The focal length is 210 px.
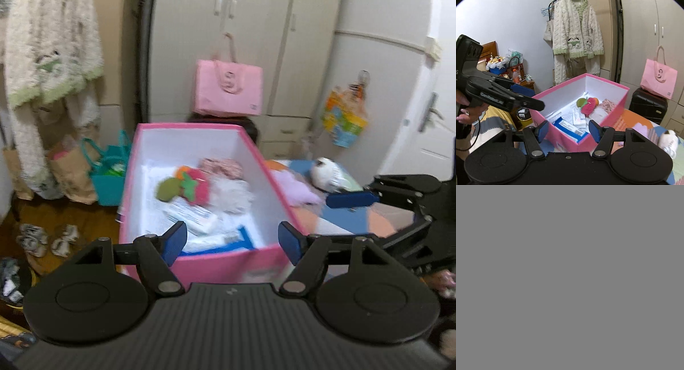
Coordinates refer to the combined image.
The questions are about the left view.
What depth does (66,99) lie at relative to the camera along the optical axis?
774 mm

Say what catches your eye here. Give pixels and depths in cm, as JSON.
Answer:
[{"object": "green plush", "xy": [168, 189], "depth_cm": 35.7}, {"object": "teal bag", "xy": [110, 180], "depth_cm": 83.6}, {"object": "pink bag", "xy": [228, 89], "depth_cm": 94.1}, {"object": "lilac plush", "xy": [294, 188], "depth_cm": 40.7}, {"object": "white plush", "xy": [328, 174], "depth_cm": 44.0}, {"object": "pink box", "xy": [222, 265], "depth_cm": 20.4}]

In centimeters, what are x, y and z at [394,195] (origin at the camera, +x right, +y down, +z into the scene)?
(16.1, 2.0, 16.2)

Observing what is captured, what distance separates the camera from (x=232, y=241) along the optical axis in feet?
1.001

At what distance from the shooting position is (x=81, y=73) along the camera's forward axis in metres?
0.701

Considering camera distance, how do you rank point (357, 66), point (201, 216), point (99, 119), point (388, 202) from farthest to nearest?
point (99, 119)
point (357, 66)
point (201, 216)
point (388, 202)

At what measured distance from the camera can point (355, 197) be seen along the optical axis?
192 mm

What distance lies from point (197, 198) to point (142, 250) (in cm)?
25.3

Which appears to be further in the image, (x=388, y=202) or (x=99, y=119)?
(x=99, y=119)

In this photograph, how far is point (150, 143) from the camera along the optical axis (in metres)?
0.399

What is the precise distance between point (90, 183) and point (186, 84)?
689 millimetres

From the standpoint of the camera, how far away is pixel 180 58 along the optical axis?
2.904 ft

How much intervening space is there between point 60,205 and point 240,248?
1.309 meters

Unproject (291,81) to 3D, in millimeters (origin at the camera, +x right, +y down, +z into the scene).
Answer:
(358, -554, 1129)

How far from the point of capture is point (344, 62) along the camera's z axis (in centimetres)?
98.8

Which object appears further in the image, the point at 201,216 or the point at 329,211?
the point at 329,211

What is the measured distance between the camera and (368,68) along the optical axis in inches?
32.51

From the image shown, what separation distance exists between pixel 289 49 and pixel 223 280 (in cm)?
117.0
